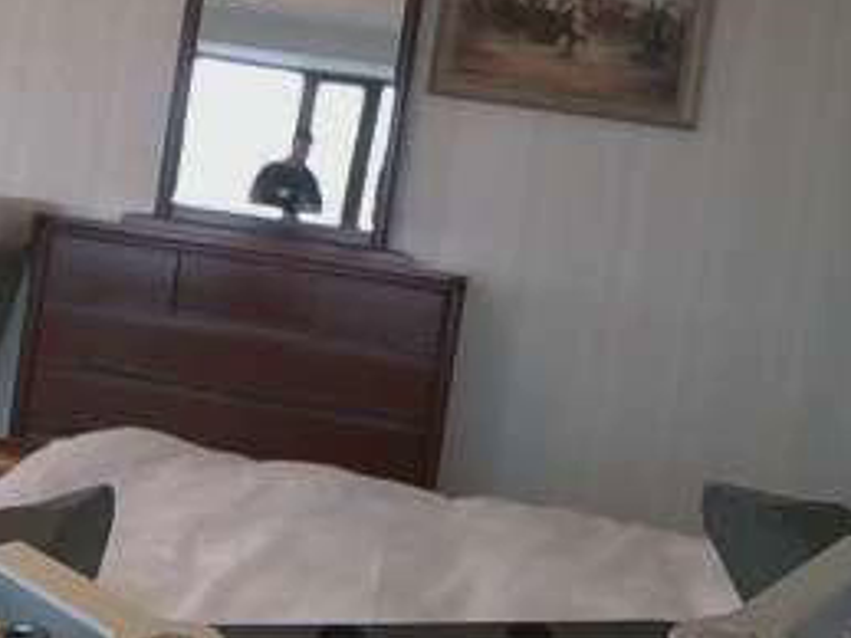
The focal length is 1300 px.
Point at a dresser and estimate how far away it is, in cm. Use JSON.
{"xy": [274, 346], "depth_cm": 328.8}
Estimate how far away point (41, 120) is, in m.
3.774
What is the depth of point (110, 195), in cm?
376.4
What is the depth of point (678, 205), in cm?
367.9
